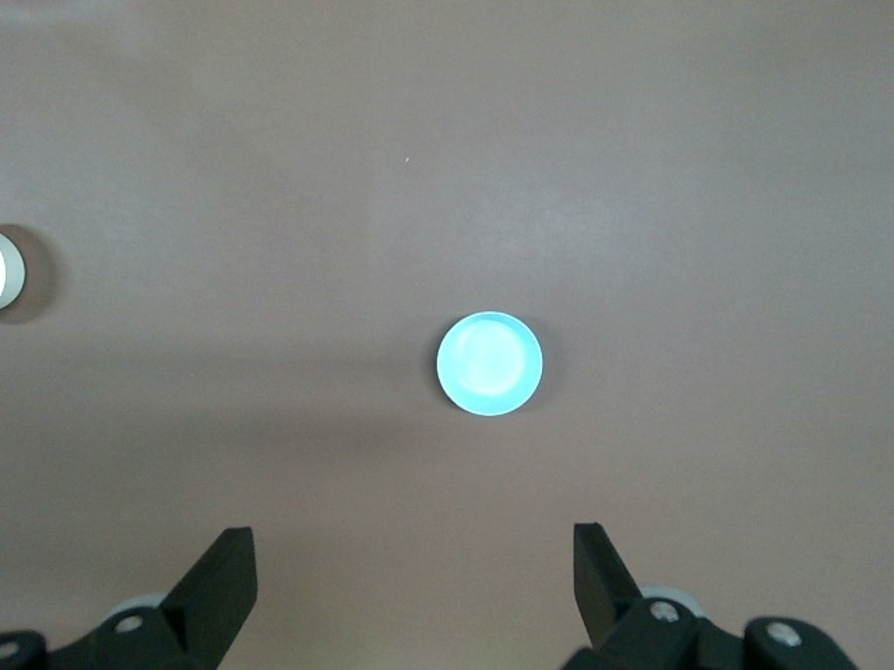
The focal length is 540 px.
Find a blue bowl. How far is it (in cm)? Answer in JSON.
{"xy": [491, 362], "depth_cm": 65.7}
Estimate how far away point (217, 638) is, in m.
0.127
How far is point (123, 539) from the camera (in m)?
0.695
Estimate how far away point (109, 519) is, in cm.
69.2
